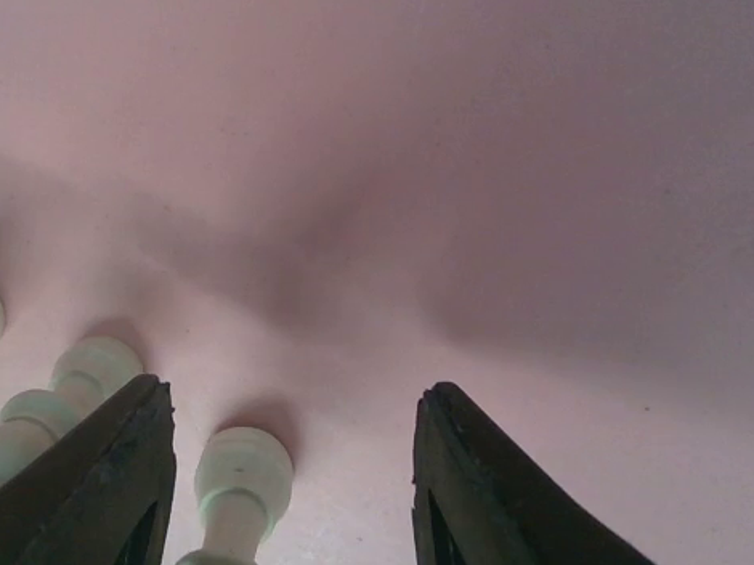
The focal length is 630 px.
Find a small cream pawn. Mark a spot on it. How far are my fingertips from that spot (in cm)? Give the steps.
Where the fingertips would meet: pixel (299, 414), depth ≈ 9.5 cm
Small cream pawn: pixel (244, 474), depth ≈ 10.8 cm
Forward = object depth − fingertip depth = 10.8 − 9.5 = 1.3 cm
Right of the fingertips ≈ -0.9 cm
Down from the fingertips ≈ 1.5 cm
Total distance = √(forward² + right² + down²) = √(1.3² + (-0.9)² + 1.5²) = 2.2 cm
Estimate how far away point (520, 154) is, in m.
0.103
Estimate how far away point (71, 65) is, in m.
0.114
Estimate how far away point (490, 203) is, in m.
0.105
